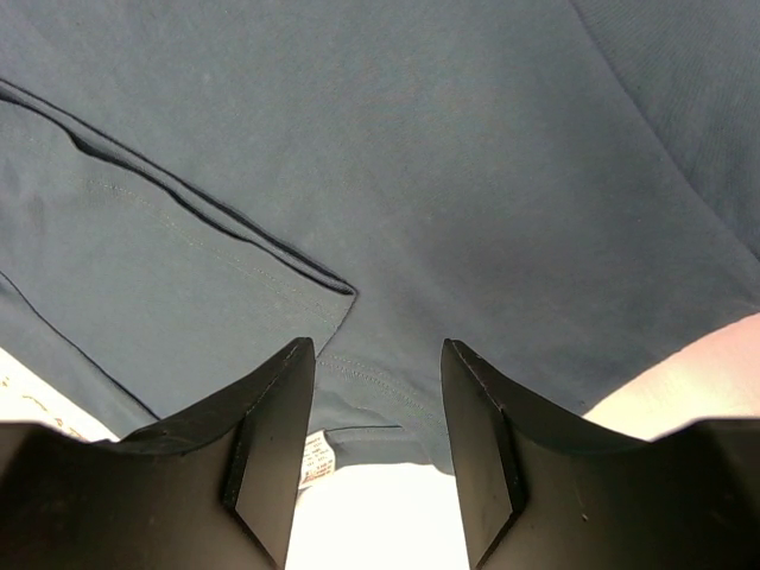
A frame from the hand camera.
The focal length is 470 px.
Query: For the white label located at (317,456), what's the left/right correction for the gripper?
Result: Left by 3.5cm.
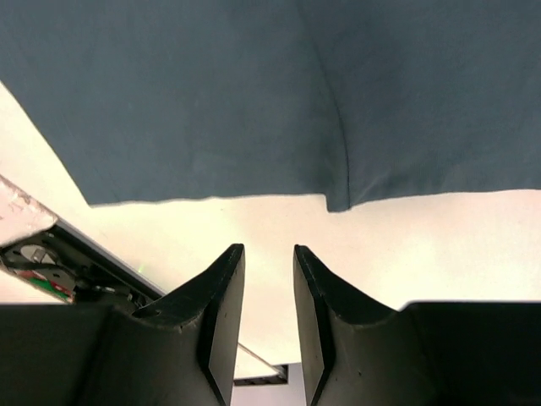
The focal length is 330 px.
Query: For the teal hem located at (212,92), what's the left/right correction for the gripper?
Result: Left by 2.8cm.
